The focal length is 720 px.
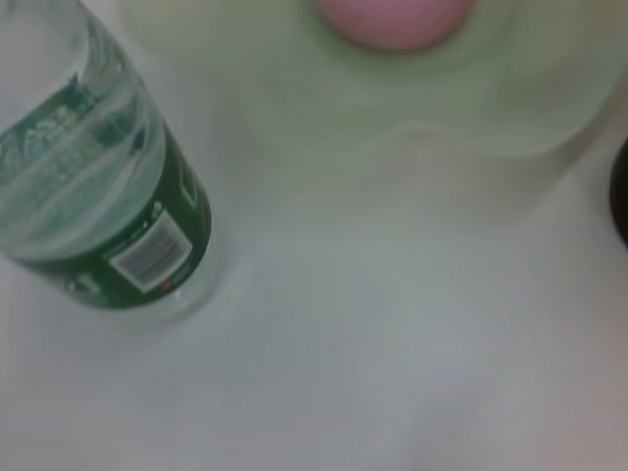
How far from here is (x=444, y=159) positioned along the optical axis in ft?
0.89

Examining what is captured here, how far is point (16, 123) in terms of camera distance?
147mm

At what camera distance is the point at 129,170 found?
17.7 centimetres

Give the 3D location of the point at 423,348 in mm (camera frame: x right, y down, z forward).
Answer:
(37, 39, 246)

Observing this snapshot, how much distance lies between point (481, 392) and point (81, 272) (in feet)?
0.44

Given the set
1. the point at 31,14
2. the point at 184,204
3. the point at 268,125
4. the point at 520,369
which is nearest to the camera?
the point at 31,14

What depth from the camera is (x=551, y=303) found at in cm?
24.8

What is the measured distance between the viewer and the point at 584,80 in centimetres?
25.3

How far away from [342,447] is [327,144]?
114 mm

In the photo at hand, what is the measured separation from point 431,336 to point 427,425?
3.0cm

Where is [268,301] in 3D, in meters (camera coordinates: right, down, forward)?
(-0.016, 0.024, 0.256)

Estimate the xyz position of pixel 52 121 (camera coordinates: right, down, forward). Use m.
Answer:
(-0.055, -0.024, 0.152)

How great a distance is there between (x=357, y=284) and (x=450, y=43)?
104mm

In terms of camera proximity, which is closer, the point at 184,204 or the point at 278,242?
the point at 184,204

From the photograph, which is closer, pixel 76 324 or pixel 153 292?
pixel 153 292

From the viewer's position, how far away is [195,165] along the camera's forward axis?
28.0cm

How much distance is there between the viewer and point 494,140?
27.2 centimetres

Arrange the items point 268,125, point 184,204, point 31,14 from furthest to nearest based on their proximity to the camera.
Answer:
point 268,125, point 184,204, point 31,14

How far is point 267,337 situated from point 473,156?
0.10m

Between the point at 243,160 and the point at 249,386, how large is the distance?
0.09 m

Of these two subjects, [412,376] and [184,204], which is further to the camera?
[412,376]

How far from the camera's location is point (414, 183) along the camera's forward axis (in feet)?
0.88

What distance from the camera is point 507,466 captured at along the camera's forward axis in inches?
9.05
